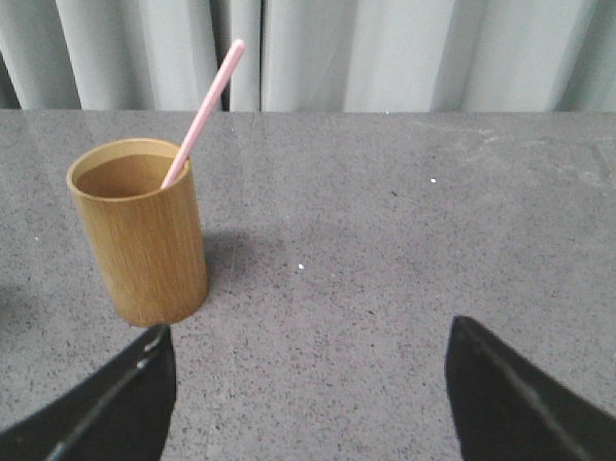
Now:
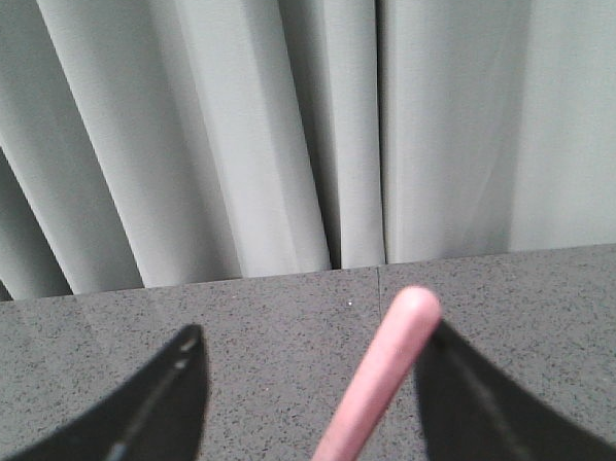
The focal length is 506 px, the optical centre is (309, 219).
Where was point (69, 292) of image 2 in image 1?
[17, 106]
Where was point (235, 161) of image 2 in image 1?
[159, 20]
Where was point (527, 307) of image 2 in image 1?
[338, 139]
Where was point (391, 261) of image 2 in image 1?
[263, 109]
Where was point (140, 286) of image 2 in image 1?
[78, 107]
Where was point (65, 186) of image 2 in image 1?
[25, 22]
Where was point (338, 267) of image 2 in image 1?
[227, 108]
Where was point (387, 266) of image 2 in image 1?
[260, 112]
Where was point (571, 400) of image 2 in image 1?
[343, 179]
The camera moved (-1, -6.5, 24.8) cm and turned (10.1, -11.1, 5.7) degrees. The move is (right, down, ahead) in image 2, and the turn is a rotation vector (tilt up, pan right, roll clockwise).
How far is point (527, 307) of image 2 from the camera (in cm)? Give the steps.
Same point in image 1: (338, 139)
Lens distortion: small
With the camera's turn undone = (338, 139) rotated by (-10.1, 11.1, -5.7) degrees = (434, 221)
Parallax in x = 434 - 527 = -93 px
Pixels from centre = 434 - 309 = 125 px
Depth = (focal length · move right - pixels from centre · move ahead) / parallax = (506 · (-1) - 125 · 24.8) / (-93) = (-506 - 3100) / (-93) = -3606 / (-93) = 38.8 cm
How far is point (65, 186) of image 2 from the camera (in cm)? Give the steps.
Same point in image 1: (25, 22)
Lens distortion: small
With the camera's turn undone = (25, 22) rotated by (-10.1, 11.1, -5.7) degrees = (140, 151)
Parallax in x = 140 - 65 = 75 px
Pixels from centre = 140 - 309 = -169 px
Depth = (focal length · move right - pixels from centre · move ahead) / parallax = (506 · (-1) - (-169) · 24.8) / 75 = (-506 - (-4191.2)) / 75 = 3685.2 / 75 = 49.1 cm
